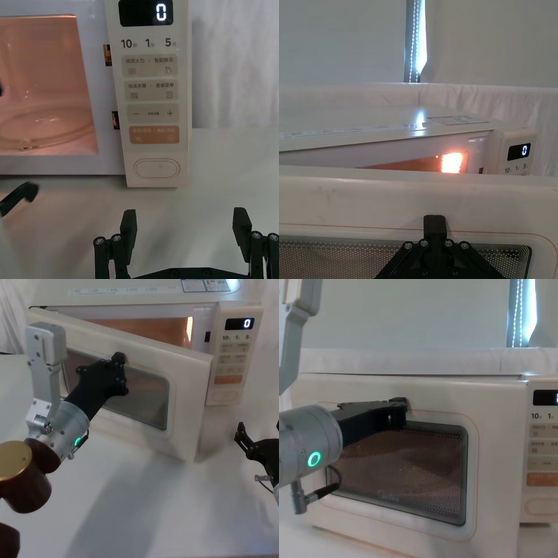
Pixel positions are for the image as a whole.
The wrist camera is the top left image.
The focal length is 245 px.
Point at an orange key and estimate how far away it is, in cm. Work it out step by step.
Location: (155, 135)
Endpoints: (130, 135), (179, 134)
Size in the image = sqrt((179 - 130)^2 + (135 - 134)^2) = 49 px
Actual size: about 5.8 cm
Depth = focal length * actual size / size in the image = 245 * 5.8 / 49 = 29.0 cm
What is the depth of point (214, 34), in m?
0.540
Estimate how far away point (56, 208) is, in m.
0.304
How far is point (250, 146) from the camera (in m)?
0.448
